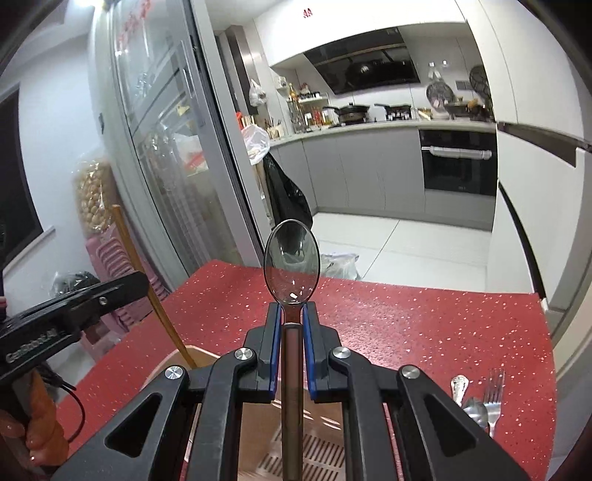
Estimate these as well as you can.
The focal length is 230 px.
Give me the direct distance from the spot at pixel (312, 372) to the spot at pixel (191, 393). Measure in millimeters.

43

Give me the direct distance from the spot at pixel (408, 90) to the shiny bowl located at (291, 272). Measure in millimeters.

2131

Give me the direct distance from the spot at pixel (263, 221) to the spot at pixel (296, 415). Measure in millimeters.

445

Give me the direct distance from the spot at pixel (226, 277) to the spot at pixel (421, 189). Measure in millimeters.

1504

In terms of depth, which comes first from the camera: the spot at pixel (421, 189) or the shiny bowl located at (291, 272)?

shiny bowl located at (291, 272)

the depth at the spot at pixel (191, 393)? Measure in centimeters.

6.2

